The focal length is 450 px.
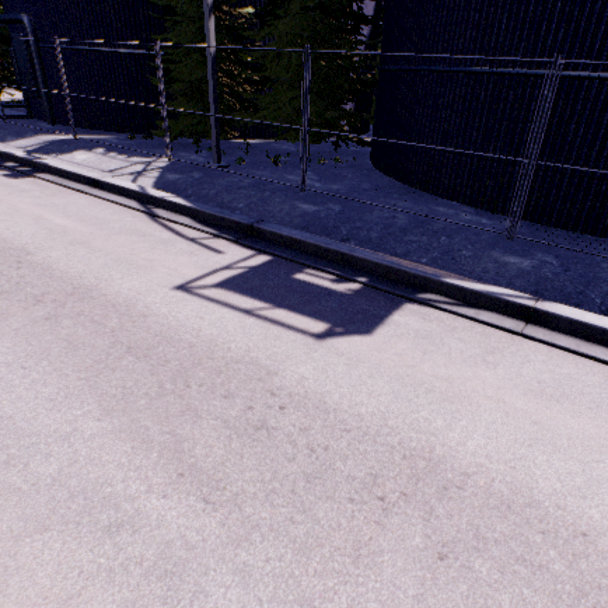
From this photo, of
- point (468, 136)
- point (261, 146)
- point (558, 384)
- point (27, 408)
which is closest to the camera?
point (27, 408)

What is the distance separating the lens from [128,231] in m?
8.57

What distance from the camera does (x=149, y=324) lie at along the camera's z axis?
549 cm

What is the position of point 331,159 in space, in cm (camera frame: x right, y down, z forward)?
(98, -486, 1551)

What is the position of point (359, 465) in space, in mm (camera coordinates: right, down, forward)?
(453, 1315, 3524)

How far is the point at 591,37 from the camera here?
8.45 m

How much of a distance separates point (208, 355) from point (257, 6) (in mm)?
17793

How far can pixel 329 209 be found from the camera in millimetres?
10273

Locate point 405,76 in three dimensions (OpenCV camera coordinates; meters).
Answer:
(2.86, -6.28, 12.72)

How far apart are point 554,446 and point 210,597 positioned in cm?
305

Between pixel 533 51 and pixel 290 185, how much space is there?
19.9 ft

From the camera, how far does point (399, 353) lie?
16.6 ft

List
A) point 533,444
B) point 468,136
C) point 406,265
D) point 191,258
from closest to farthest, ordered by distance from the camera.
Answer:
point 533,444
point 406,265
point 191,258
point 468,136

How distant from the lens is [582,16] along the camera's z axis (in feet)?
27.8

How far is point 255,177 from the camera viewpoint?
41.1ft

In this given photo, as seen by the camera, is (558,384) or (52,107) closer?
(558,384)

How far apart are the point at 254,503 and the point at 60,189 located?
34.1 ft

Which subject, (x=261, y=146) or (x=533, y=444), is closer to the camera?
(x=533, y=444)

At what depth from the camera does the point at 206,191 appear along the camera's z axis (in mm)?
11708

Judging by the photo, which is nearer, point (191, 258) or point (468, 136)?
point (191, 258)

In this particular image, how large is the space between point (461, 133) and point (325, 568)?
423 inches

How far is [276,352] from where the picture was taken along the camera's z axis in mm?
5016

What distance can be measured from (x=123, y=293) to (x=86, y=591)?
13.8 feet
